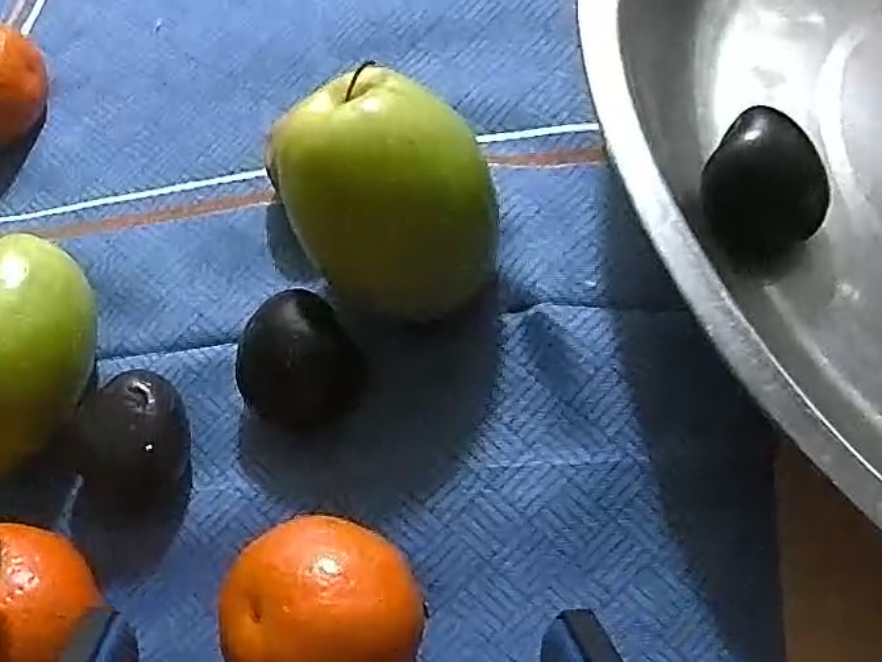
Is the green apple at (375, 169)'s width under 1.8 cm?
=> No.
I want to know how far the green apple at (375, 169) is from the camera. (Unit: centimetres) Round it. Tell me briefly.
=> Somewhere near 13 cm.
